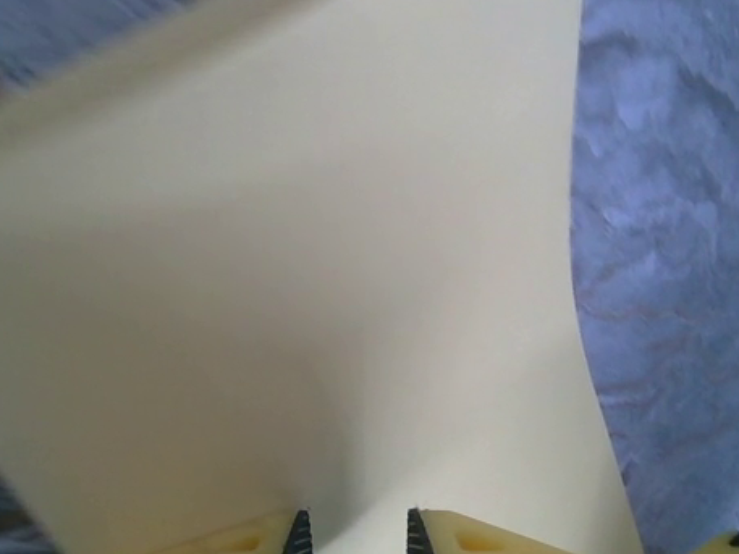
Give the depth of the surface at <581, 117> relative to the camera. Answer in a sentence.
The distance between the lens and the surface at <581, 117> is 4.9 in.
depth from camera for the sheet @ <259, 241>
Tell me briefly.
The camera is separated from the sheet @ <259, 241> by 3.3 in.
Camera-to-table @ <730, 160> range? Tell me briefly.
Measured from the camera, the table @ <730, 160> is 6.6 in away.
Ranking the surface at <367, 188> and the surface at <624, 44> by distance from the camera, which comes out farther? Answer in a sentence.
Between the surface at <624, 44> and the surface at <367, 188>, the one that lies farther from the camera is the surface at <624, 44>.
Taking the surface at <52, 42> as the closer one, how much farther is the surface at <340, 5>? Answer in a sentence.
Relative to the surface at <52, 42>, the surface at <340, 5> is further back by 0.9 in.
